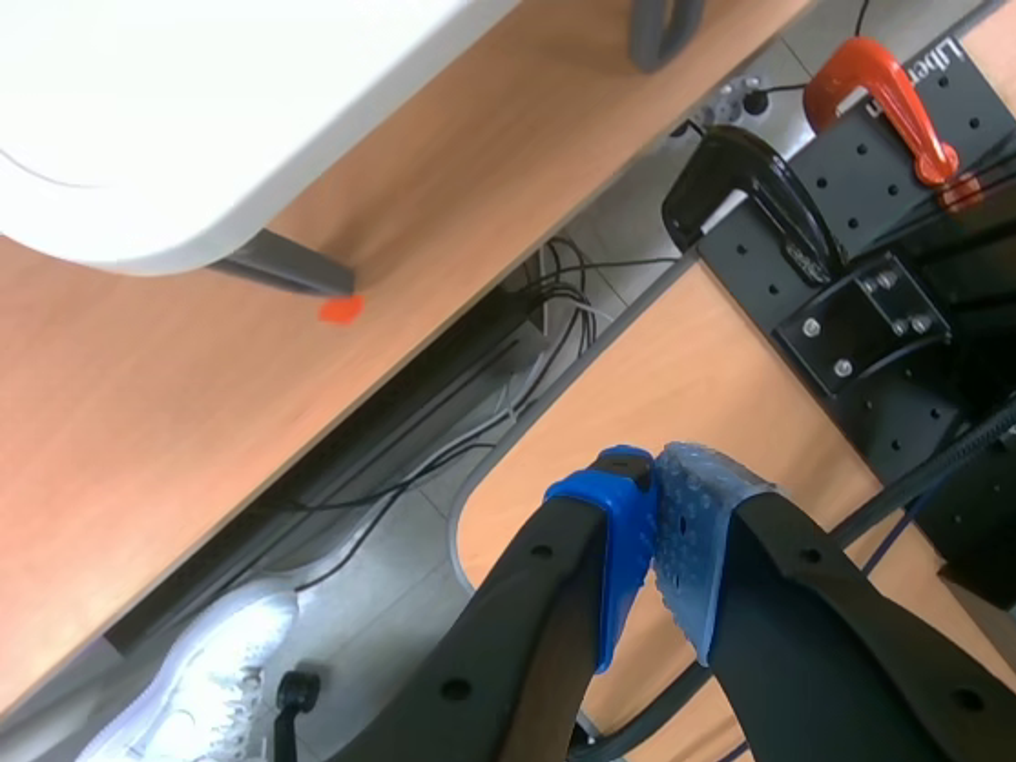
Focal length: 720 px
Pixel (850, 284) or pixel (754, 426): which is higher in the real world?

Pixel (850, 284).

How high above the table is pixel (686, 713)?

Approximately 0.0 inches.

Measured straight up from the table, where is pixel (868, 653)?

Approximately 14.4 inches.

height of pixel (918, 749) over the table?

Approximately 14.8 inches.

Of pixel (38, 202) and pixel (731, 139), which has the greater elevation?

Pixel (38, 202).

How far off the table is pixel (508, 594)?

Approximately 14.1 inches.

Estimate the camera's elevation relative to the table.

Approximately 17.3 inches.

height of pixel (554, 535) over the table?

Approximately 13.5 inches.

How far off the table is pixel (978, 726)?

Approximately 14.8 inches.

